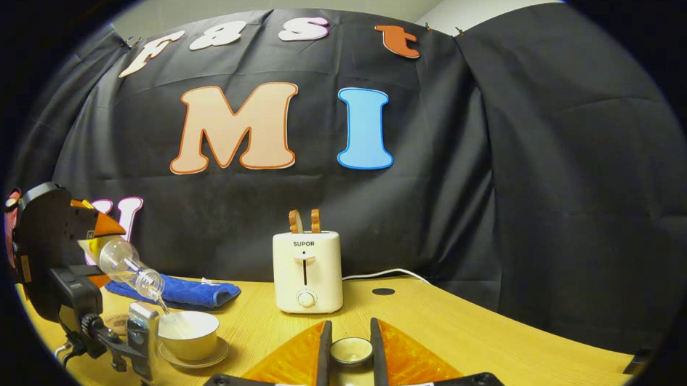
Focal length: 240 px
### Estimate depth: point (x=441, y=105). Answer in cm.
Roughly 78.4 cm.

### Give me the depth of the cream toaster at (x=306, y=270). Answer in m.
That's 0.414 m.

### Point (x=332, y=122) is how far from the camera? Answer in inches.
Around 28.8 in.

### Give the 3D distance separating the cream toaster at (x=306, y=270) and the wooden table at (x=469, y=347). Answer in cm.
Close to 32.4 cm.

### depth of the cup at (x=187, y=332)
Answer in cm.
Approximately 20.5 cm.

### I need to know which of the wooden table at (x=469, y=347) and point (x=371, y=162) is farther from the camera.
Point (x=371, y=162) is further away.

